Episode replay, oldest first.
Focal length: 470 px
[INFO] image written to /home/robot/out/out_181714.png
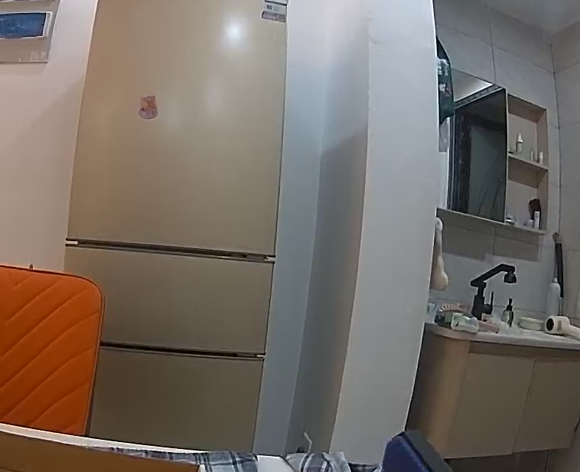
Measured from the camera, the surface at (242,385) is 1142mm away.
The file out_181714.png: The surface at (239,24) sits 1180mm from the camera.
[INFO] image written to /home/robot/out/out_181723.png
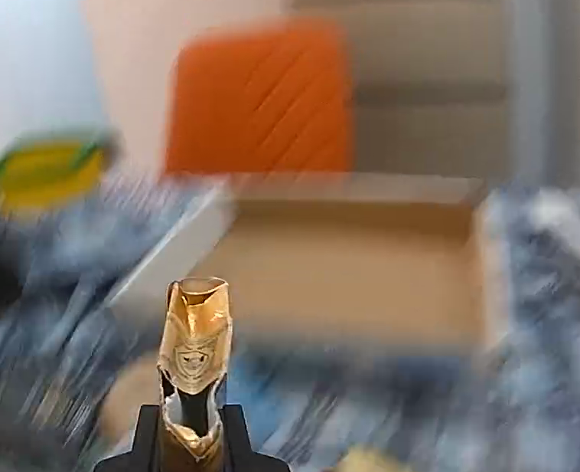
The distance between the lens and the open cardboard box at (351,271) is 370mm.
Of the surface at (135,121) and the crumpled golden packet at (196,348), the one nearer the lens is the crumpled golden packet at (196,348).
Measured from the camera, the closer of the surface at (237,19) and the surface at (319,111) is the surface at (319,111).
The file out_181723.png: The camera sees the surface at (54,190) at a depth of 472mm.
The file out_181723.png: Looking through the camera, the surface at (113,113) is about 1843mm away.
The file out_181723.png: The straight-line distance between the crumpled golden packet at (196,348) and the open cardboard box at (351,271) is 285mm.
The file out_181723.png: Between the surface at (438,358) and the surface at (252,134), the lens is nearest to the surface at (438,358).
